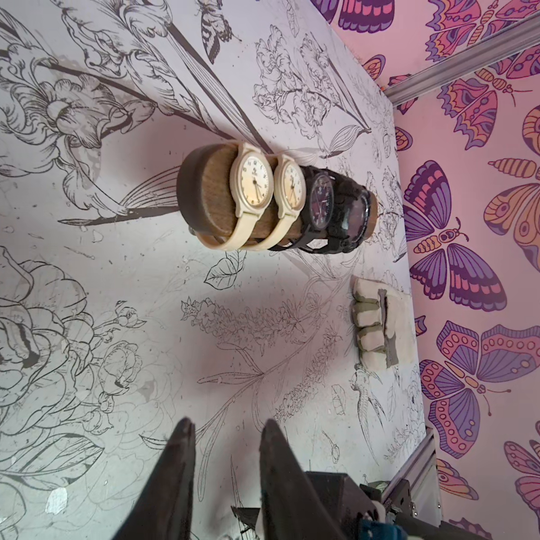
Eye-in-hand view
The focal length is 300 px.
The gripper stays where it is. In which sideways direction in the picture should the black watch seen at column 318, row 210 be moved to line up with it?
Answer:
Left.
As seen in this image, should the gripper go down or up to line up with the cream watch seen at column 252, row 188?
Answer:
Up.
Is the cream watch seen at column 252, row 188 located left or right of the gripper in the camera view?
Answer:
Right.
